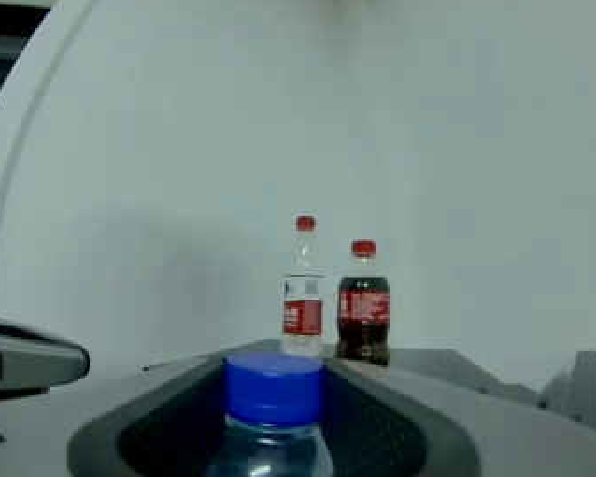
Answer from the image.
Depth estimate for the spot at pixel [217, 266], please.
[A] 27.5 centimetres
[B] 58.5 centimetres
B
Work out how far the spot at pixel [398, 325] is from the camera's viewpoint.
[A] 67.3 centimetres
[B] 41.2 centimetres
[C] 25.2 centimetres
A
In terms of depth, which comes first from the camera: the spot at pixel [423, 78] or the spot at pixel [240, 307]?
[A] the spot at pixel [240, 307]
[B] the spot at pixel [423, 78]
A
Compute the depth of the spot at pixel [133, 57] in camera coordinates.
[A] 116.7 centimetres
[B] 54.9 centimetres
[C] 25.8 centimetres
B
The spot at pixel [181, 298] — depth?
[A] 53.2 centimetres
[B] 30.6 centimetres
A
I'd like the distance from the camera to the spot at pixel [364, 327].
[A] 13.7 centimetres
[B] 27.5 centimetres
[C] 19.4 centimetres
[D] 9.7 centimetres
B
What's the as-the-crow-flies distance from the spot at pixel [240, 307] to the spot at pixel [423, 78]?
[A] 41.0 centimetres
[B] 84.1 centimetres
[C] 20.0 centimetres
[D] 9.8 centimetres
B
